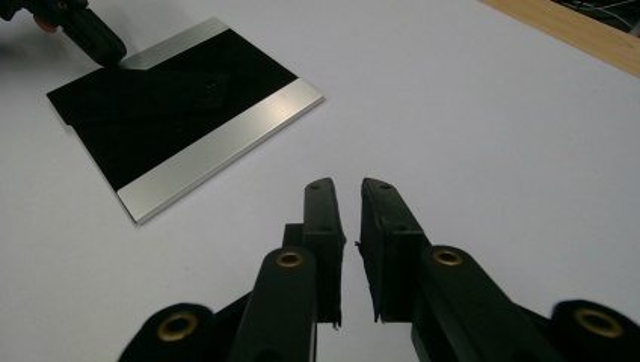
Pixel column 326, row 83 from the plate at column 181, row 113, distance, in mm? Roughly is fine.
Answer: 115 mm
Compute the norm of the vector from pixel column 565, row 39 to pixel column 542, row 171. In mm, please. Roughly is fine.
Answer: 182 mm
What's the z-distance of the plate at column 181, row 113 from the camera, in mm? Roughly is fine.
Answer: 247 mm
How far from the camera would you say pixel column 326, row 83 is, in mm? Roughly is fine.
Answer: 264 mm
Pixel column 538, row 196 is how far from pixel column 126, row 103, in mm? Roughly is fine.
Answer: 300 mm
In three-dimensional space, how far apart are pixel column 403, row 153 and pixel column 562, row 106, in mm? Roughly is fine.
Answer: 135 mm
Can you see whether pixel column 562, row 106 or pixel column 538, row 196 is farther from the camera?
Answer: Pixel column 562, row 106
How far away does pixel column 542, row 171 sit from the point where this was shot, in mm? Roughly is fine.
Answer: 217 mm
